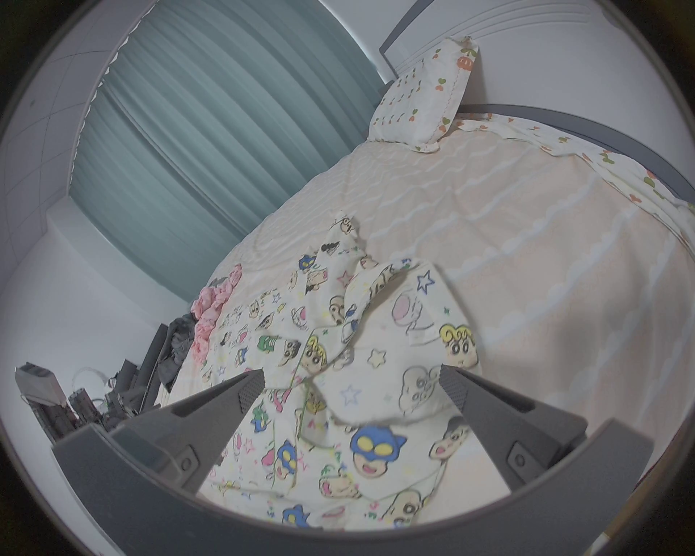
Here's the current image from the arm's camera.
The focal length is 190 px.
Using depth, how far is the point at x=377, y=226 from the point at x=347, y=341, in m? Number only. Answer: 0.218
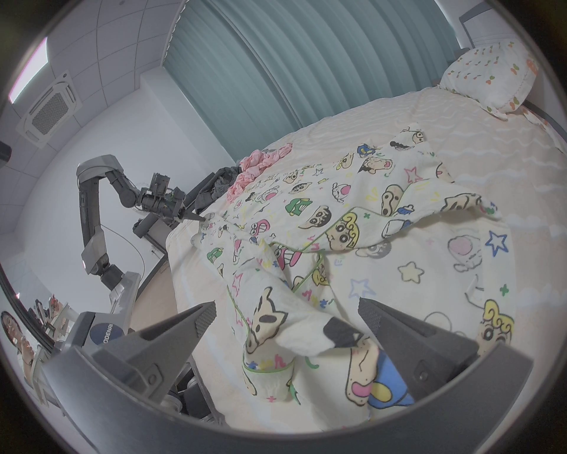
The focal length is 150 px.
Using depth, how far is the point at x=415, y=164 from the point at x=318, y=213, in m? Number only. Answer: 0.149
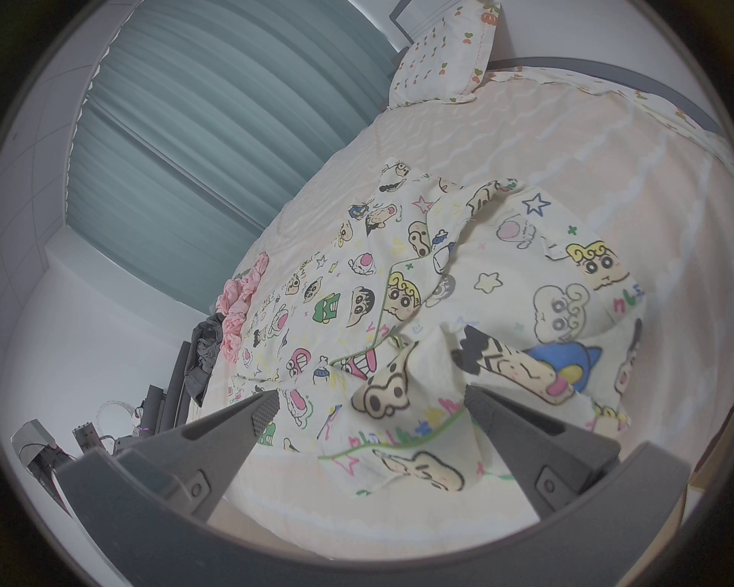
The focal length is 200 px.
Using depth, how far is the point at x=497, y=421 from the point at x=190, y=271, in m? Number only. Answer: 2.542
